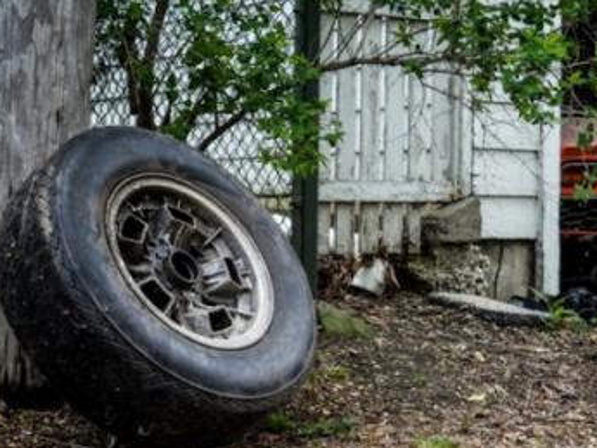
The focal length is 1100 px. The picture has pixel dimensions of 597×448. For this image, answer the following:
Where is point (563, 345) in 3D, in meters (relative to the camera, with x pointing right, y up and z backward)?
(1.26, -0.58, -5.20)

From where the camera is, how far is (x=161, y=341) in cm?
307

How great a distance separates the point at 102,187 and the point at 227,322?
631 millimetres

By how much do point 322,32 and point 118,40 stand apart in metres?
1.35

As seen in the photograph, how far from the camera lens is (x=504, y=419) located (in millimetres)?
3877

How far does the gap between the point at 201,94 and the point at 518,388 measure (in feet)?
5.68

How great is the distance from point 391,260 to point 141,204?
2697 millimetres

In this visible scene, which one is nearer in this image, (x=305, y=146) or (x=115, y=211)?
(x=115, y=211)

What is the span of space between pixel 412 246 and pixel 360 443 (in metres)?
2.75

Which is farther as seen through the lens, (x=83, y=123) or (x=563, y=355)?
(x=563, y=355)

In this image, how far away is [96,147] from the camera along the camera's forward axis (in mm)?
3425

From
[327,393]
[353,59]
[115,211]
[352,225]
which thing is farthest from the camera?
[352,225]

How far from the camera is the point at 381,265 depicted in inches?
234

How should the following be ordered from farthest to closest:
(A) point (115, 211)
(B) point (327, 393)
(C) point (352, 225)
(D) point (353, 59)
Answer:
(C) point (352, 225) > (D) point (353, 59) > (B) point (327, 393) > (A) point (115, 211)

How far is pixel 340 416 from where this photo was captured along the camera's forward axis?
3.81 m

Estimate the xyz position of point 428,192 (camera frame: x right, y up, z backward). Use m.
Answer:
(0.73, 0.17, -6.14)

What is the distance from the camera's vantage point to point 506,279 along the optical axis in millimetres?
6545

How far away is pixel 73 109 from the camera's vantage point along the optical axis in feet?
12.0

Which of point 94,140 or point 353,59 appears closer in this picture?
point 94,140

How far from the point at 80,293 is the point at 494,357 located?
7.81ft

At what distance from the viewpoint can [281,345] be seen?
3439mm

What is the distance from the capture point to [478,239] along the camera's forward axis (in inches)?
247

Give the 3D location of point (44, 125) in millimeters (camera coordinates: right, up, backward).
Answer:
(-828, 322, -3615)
